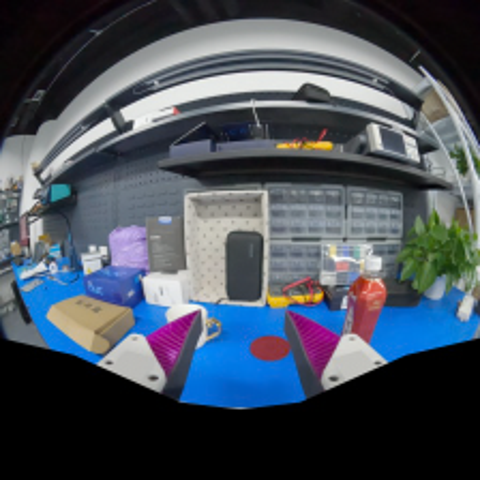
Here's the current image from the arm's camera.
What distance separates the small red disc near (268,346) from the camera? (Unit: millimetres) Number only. 360
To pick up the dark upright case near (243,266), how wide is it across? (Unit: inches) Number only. 4
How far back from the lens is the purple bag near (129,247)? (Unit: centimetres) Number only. 62
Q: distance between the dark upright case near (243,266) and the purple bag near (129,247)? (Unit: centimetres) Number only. 44
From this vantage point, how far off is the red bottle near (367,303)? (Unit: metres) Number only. 0.21
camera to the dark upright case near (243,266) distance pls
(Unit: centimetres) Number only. 55
